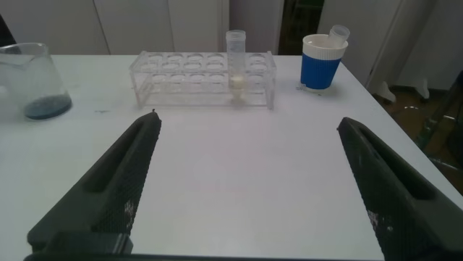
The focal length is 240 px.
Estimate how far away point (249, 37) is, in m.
1.230
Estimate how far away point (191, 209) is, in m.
0.262
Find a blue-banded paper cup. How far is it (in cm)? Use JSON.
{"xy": [322, 56], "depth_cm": 40.6}
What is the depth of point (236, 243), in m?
0.233
